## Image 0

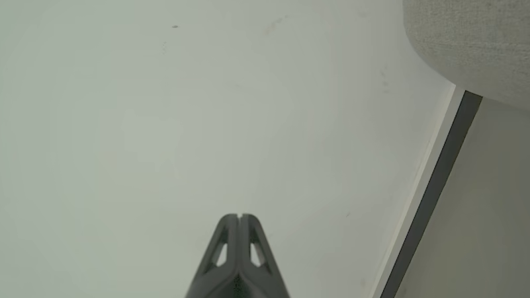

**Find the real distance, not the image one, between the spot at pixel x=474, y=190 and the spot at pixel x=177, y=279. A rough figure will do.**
0.68 metres.

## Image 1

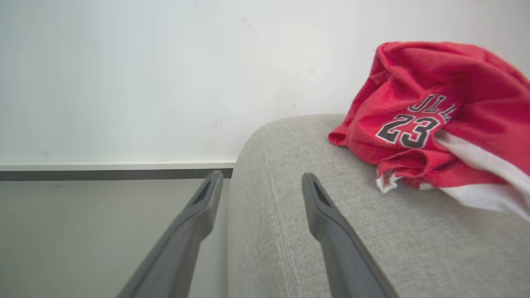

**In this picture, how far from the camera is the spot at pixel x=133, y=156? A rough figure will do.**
0.57 metres.

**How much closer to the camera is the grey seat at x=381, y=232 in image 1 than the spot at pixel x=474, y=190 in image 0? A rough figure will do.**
0.52 metres.

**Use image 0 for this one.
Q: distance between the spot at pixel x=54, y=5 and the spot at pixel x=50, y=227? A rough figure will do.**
0.44 metres.

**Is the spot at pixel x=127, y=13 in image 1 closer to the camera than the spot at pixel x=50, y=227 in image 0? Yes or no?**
Yes.

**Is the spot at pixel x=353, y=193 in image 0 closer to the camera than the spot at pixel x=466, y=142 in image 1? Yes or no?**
No.

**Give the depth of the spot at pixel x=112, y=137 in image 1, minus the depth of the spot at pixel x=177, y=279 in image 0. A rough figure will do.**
-0.20 metres.

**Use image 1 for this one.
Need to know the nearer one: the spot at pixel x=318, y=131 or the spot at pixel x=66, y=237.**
The spot at pixel x=318, y=131.

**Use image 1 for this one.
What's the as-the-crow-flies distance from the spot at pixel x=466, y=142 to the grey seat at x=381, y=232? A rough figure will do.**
0.08 metres.

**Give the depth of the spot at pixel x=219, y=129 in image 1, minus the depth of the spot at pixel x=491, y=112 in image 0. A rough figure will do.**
-0.10 metres.

